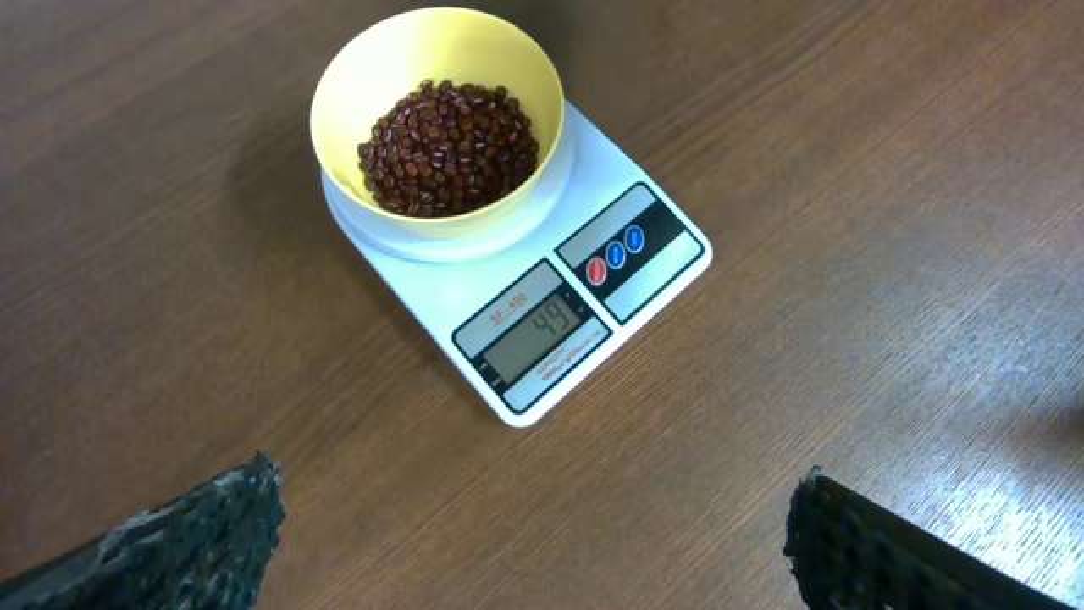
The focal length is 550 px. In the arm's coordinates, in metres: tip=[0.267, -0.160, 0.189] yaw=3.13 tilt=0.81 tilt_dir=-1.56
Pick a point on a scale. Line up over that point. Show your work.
Scale: at (652, 288)
Going straight down, the gripper lands at: (548, 505)
Gap right in the picture ~ 0.057 m
Gap up in the picture ~ 0.113 m
Picture right, in the arm's axes = (cos(yaw), sin(yaw)) = (cos(3.13), sin(3.13)) = (-1.000, 0.012)
Picture up, in the arm's axes = (-sin(yaw), cos(yaw)) = (-0.012, -1.000)
Move = gap right * picture right + gap up * picture up = 0.057 * (-1.000, 0.012) + 0.113 * (-0.012, -1.000) = (-0.058, -0.112) m
Target = tip + move = (0.267, -0.160) + (-0.058, -0.112) = (0.209, -0.272) m
Length of the move = sqrt((-0.058)**2 + (-0.112)**2) = 0.126 m
Lined up already (within 0.02 m)? 0.126 >= 0.02, so no
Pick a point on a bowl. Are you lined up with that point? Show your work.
Bowl: at (365, 77)
Going straight down, the gripper lands at: (548, 505)
Gap right in the picture ~ -0.094 m
Gap up in the picture ~ 0.208 m
Picture right, in the arm's axes = (cos(yaw), sin(yaw)) = (cos(3.13), sin(3.13)) = (-1.000, 0.012)
Picture up, in the arm's axes = (-sin(yaw), cos(yaw)) = (-0.012, -1.000)
Move = gap right * picture right + gap up * picture up = -0.094 * (-1.000, 0.012) + 0.208 * (-0.012, -1.000) = (0.092, -0.209) m
Target = tip + move = (0.267, -0.160) + (0.092, -0.209) = (0.359, -0.369) m
Length of the move = sqrt(0.092**2 + (-0.209)**2) = 0.228 m
Lined up (within 0.02 m)? 0.228 >= 0.02, so no
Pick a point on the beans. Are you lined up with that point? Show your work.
Beans: at (449, 148)
Going straight down, the gripper lands at: (548, 505)
Gap right in the picture ~ -0.052 m
Gap up in the picture ~ 0.176 m
Picture right, in the arm's axes = (cos(yaw), sin(yaw)) = (cos(3.13), sin(3.13)) = (-1.000, 0.012)
Picture up, in the arm's axes = (-sin(yaw), cos(yaw)) = (-0.012, -1.000)
Move = gap right * picture right + gap up * picture up = -0.052 * (-1.000, 0.012) + 0.176 * (-0.012, -1.000) = (0.050, -0.177) m
Target = tip + move = (0.267, -0.160) + (0.050, -0.177) = (0.317, -0.337) m
Length of the move = sqrt(0.050**2 + (-0.177)**2) = 0.184 m
Lined up (within 0.02 m)? 0.184 >= 0.02, so no
